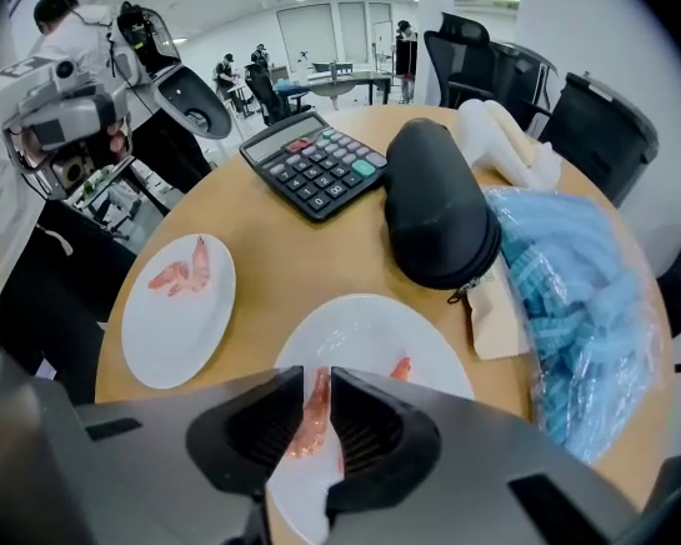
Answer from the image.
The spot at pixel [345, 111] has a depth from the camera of 308 mm.
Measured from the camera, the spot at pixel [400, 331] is 111 mm away.
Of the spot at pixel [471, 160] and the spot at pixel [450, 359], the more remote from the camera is the spot at pixel [471, 160].
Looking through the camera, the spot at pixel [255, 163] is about 180 mm away.
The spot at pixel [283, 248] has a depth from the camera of 160 mm.
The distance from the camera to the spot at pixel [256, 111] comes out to 2675 mm.
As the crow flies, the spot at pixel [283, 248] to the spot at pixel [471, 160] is 235 mm.
